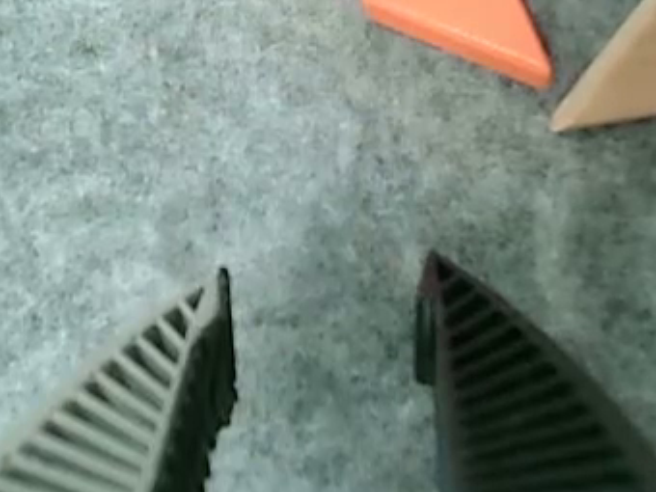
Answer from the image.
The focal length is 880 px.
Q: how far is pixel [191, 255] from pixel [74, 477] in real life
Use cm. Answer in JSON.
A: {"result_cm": 5.9}
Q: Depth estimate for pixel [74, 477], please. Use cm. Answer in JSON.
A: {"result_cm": 8.9}
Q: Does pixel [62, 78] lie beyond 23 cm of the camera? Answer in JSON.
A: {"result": false}
